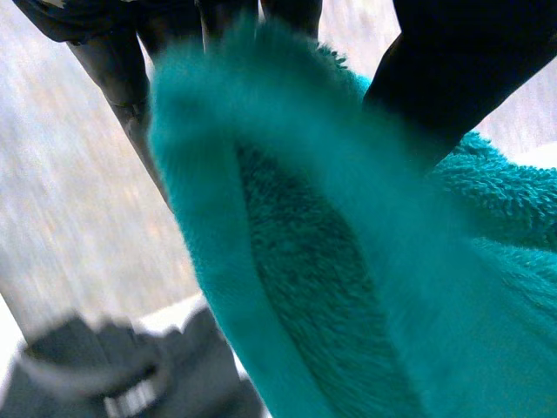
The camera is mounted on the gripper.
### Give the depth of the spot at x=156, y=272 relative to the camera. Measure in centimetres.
approx. 61.8 cm

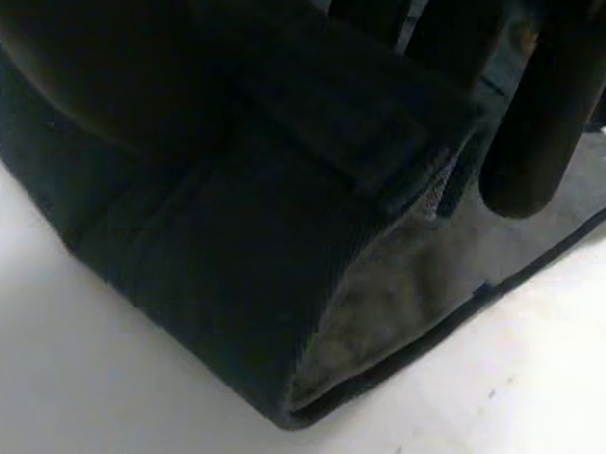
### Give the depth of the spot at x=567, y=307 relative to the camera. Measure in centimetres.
approx. 18.7 cm

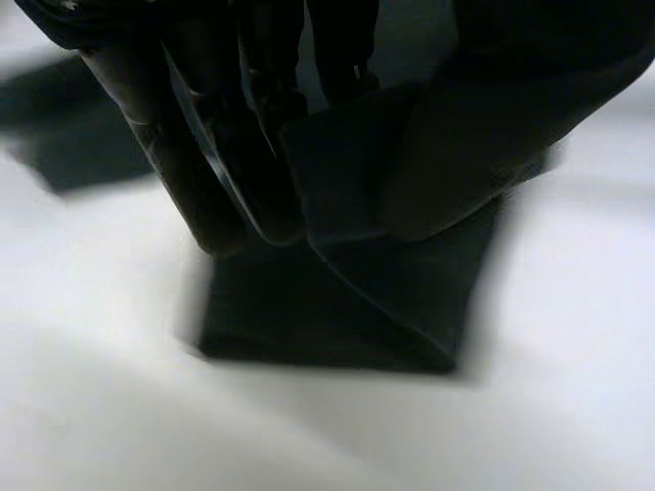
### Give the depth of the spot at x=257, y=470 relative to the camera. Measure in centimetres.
approx. 24.1 cm

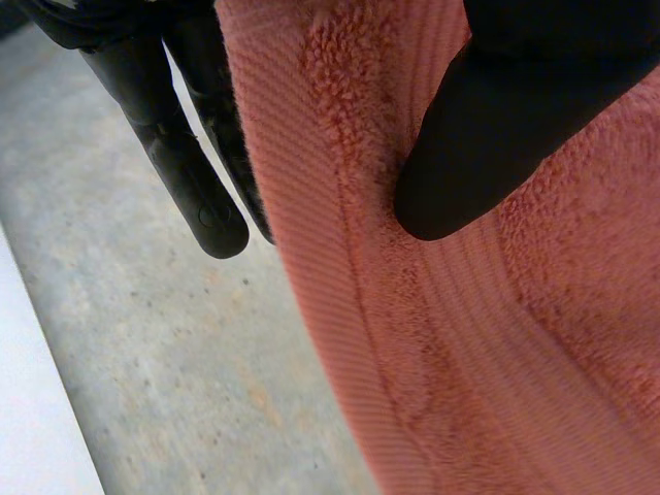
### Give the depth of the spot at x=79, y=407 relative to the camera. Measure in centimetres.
approx. 56.7 cm

